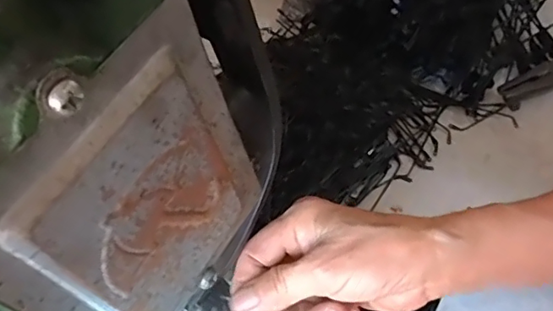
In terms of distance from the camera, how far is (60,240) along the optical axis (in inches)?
5.72

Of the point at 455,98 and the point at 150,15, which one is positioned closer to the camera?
the point at 150,15

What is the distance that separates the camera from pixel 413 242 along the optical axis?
0.874 ft

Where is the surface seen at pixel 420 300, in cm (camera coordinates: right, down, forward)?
(7.7, 7.7, 28.1)

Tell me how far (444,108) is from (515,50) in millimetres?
85

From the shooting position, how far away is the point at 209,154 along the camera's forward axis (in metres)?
0.191

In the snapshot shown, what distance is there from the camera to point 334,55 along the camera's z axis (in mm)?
444

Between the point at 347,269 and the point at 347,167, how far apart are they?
0.152m

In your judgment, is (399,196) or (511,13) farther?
(511,13)

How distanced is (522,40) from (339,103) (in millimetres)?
171

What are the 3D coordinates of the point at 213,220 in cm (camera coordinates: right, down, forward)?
(-2.3, 2.5, 21.2)

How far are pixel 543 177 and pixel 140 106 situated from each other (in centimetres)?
33.8

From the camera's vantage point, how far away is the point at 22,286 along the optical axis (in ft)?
0.485

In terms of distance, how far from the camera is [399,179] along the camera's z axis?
0.404 metres

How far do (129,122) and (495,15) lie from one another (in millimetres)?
404

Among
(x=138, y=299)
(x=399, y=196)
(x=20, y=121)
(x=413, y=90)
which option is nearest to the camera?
(x=20, y=121)

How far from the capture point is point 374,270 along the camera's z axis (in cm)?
26.7

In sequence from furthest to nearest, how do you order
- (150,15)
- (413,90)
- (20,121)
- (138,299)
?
1. (413,90)
2. (138,299)
3. (150,15)
4. (20,121)

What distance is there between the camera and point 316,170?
410 millimetres

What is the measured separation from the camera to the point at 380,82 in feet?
1.439

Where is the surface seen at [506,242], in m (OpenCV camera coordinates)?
(0.121, 0.046, 0.272)

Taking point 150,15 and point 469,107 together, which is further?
point 469,107
